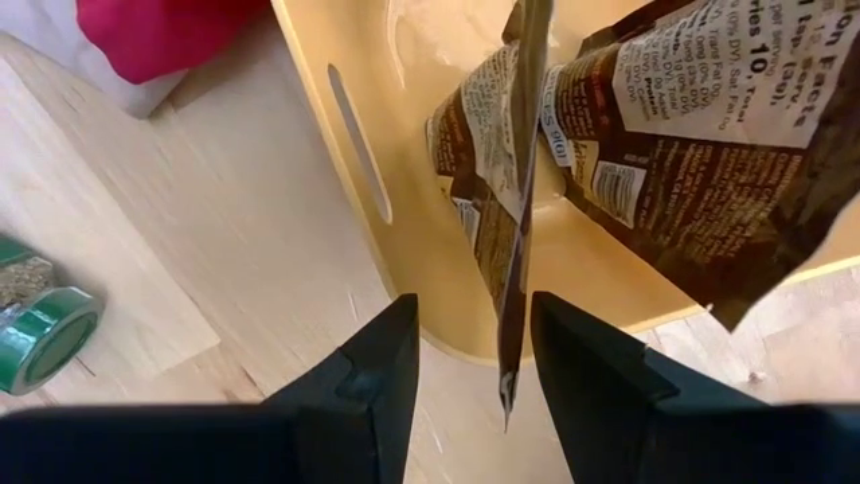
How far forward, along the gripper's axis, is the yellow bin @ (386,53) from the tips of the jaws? 8.9 cm more.
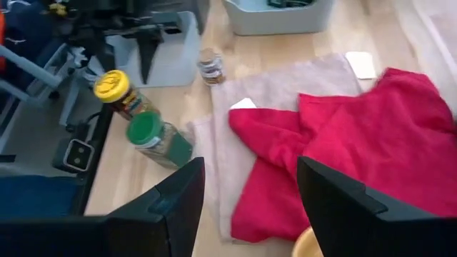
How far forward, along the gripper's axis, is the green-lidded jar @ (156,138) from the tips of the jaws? 15.3 cm more.
